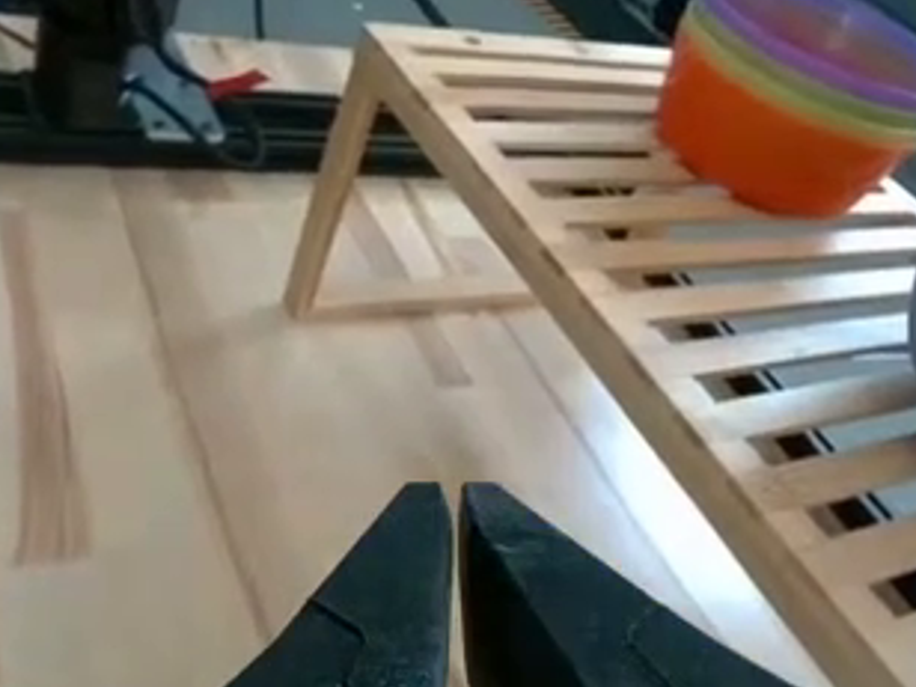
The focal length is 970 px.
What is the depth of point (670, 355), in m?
0.32
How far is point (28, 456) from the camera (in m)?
0.42
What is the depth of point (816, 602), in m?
0.26
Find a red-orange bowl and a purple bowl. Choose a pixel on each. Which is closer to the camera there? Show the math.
Red-orange bowl: at (795, 168), depth ≈ 40.1 cm
Purple bowl: at (863, 43), depth ≈ 44.8 cm
Comparison: 40.1 < 44.8
Answer: red-orange bowl
